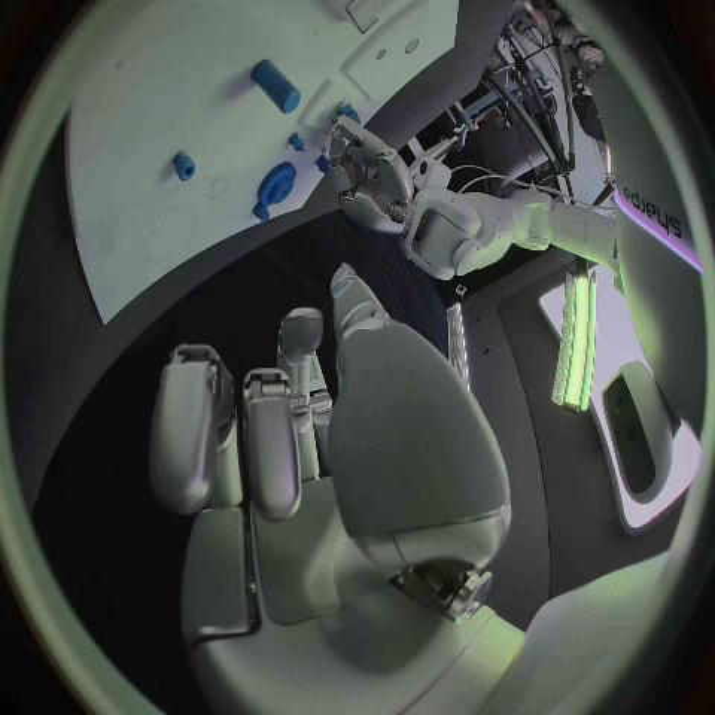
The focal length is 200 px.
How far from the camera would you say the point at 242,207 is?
8.62 inches

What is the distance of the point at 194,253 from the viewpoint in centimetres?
20.0

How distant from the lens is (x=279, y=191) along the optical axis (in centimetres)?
23.1

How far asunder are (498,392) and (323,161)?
183.4cm

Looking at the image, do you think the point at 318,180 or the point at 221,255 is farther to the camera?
the point at 318,180

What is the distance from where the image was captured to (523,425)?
45.18 inches

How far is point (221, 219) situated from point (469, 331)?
2497 mm

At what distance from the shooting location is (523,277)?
1.925 metres

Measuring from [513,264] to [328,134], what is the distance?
3.034 metres

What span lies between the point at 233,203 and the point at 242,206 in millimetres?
22

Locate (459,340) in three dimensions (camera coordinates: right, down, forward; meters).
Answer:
(1.273, -0.164, 2.183)

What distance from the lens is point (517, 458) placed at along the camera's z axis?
3.481 ft

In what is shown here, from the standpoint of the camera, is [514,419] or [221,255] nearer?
[221,255]

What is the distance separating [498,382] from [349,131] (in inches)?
74.79

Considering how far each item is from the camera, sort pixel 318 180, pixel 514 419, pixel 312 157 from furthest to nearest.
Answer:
pixel 514 419 → pixel 318 180 → pixel 312 157

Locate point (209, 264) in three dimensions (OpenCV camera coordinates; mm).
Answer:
(-228, -119, 261)

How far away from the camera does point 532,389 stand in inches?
48.18

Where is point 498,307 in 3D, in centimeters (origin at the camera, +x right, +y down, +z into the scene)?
(174.7, -48.0, 200.4)

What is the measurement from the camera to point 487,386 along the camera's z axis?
1569 mm

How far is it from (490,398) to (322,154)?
1.830m

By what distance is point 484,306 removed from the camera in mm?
2189

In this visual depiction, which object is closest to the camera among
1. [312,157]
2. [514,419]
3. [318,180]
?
[312,157]

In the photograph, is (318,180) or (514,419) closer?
(318,180)
